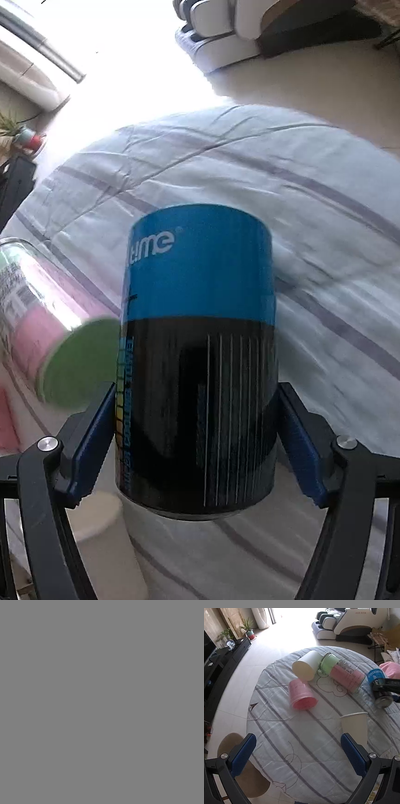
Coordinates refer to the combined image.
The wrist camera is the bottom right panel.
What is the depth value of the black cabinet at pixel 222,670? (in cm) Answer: 111.7 centimeters or so.
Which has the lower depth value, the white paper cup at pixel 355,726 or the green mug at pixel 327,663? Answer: That's the white paper cup.
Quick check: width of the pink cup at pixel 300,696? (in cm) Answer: Looks like 5.5 centimeters.
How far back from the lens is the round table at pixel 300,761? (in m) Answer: About 0.225 meters from the camera.
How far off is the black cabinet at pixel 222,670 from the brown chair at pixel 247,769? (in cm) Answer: Close to 135.5 centimeters.
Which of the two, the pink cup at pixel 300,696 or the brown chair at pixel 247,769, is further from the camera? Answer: The brown chair, I'd say.
